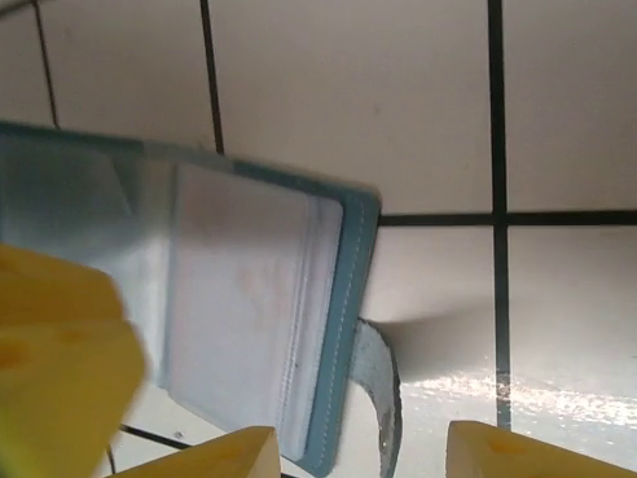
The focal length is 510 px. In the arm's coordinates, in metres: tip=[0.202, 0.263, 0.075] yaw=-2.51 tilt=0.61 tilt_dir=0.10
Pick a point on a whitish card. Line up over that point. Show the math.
Whitish card: pixel (240, 297)
Where the gripper would land: (478, 347)
Gap right in the picture ≈ -0.087 m
Gap up in the picture ≈ 0.008 m
Picture right, in the arm's axes = (cos(yaw), sin(yaw)) = (cos(-2.51), sin(-2.51)) = (-0.807, -0.590)
Picture up, in the arm's axes = (-sin(yaw), cos(yaw)) = (0.590, -0.807)
Move = gap right × picture right + gap up × picture up = -0.087 × (-0.807, -0.590) + 0.008 × (0.590, -0.807) = (0.075, 0.045) m
Goal = tip + move = (0.202, 0.263) + (0.075, 0.045) = (0.277, 0.308) m
Length of the move = √(0.075² + 0.045²) = 0.087 m
Already lined up (within 0.02 m)? 0.087 ≥ 0.02, so no
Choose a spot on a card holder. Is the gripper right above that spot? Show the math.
Card holder: pixel (348, 297)
Where the gripper would land: (478, 347)
Gap right in the picture ≈ -0.041 m
Gap up in the picture ≈ 0.012 m
Picture right, in the arm's axes = (cos(yaw), sin(yaw)) = (cos(-2.51), sin(-2.51)) = (-0.807, -0.590)
Picture up, in the arm's axes = (-sin(yaw), cos(yaw)) = (0.590, -0.807)
Move = gap right × picture right + gap up × picture up = -0.041 × (-0.807, -0.590) + 0.012 × (0.590, -0.807) = (0.040, 0.015) m
Goal = tip + move = (0.202, 0.263) + (0.040, 0.015) = (0.242, 0.278) m
Length of the move = √(0.040² + 0.015²) = 0.043 m
Lined up (within 0.02 m)? 0.043 ≥ 0.02, so no
